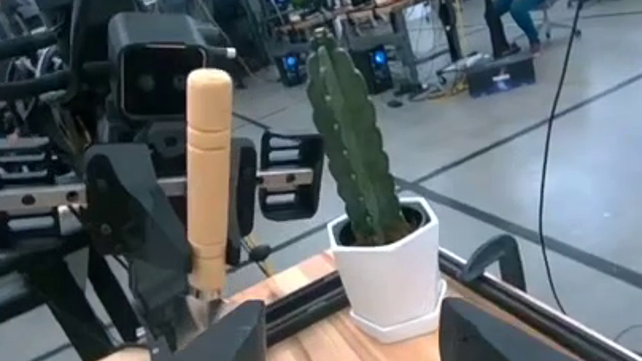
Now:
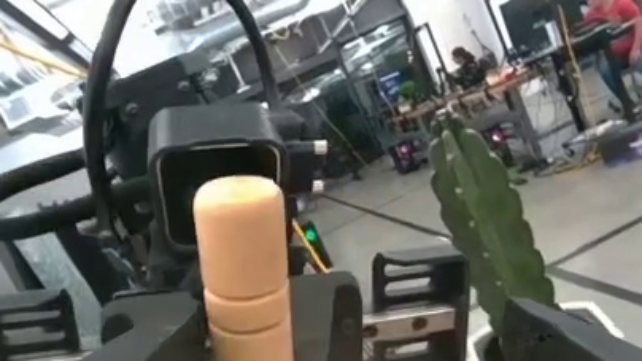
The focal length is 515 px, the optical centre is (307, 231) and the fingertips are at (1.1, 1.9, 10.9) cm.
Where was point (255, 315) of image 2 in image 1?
[216, 141]
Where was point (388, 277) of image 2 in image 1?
[271, 147]
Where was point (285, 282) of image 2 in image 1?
[229, 127]
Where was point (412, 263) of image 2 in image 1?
[288, 137]
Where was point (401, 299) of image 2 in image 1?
[279, 163]
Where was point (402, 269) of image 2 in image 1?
[282, 142]
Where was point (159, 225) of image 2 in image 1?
[117, 99]
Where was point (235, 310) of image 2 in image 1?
[206, 138]
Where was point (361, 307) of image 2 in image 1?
[256, 162]
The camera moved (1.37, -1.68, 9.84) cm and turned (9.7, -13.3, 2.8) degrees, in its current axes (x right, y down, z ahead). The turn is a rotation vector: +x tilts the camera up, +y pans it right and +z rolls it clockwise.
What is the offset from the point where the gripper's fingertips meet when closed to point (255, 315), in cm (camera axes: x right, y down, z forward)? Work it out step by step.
Same point in image 1: (216, 141)
Lens distortion: small
Without the rotation = (216, 141) rotated by (-9.7, 13.3, -2.8) degrees = (335, 232)
Parallax in y = 232 - 315 = -83 px
Pixels from centre = 232 - 231 = 1 px
Depth = (focal length * move down - pixels from centre * move ahead) / parallax = (515 * (-1.68) - 1 * 9.84) / (-83) = (-865.2 - 9.84) / (-83) = -875.04 / (-83) = 10.5 cm
Right of the camera = (x - centre x) * depth / focal length = (255 - 307) * 10.5 / 515 = -1.1 cm
Down from the camera = (y - centre y) * depth / focal length = (315 - 231) * 10.5 / 515 = 1.7 cm
Offset = (right, down, depth) - fingertips = (-1.1, 1.7, 10.5) - (1.1, 1.9, 10.9) = (-2.2, -0.2, -0.4) cm
If I closed now, would that point be between the fingertips? maybe
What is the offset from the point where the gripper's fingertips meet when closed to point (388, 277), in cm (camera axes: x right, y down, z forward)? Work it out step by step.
Same point in image 1: (271, 147)
Lens distortion: small
Without the rotation = (271, 147) rotated by (-9.7, 13.3, -2.8) degrees = (389, 234)
Parallax in y = 234 - 277 = -43 px
Pixels from centre = 234 - 231 = 3 px
Depth = (focal length * move down - pixels from centre * move ahead) / parallax = (515 * (-1.68) - 3 * 9.84) / (-43) = (-865.2 - 29.52) / (-43) = -894.72 / (-43) = 20.8 cm
Right of the camera = (x - centre x) * depth / focal length = (388 - 307) * 20.8 / 515 = 3.3 cm
Down from the camera = (y - centre y) * depth / focal length = (277 - 231) * 20.8 / 515 = 1.9 cm
Offset = (right, down, depth) - fingertips = (3.3, 1.9, 20.8) - (1.1, 1.9, 10.9) = (2.2, 0.0, 9.9) cm
If I closed now, would that point be between the fingertips? no
